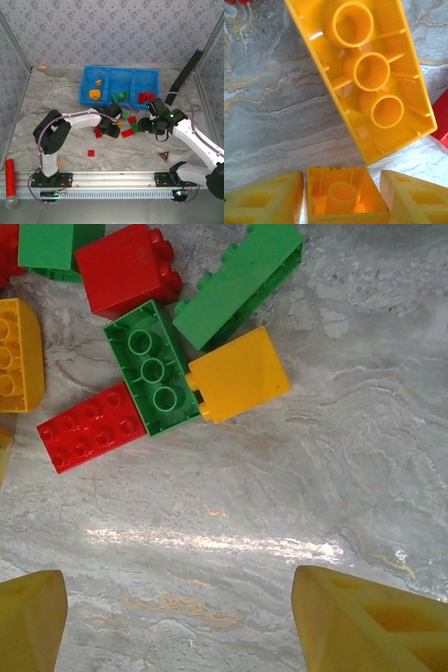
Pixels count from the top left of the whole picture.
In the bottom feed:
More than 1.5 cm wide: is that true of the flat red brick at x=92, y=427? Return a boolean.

true

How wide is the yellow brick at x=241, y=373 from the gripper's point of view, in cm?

3.8 cm

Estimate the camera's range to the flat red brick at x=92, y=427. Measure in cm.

20.7 cm

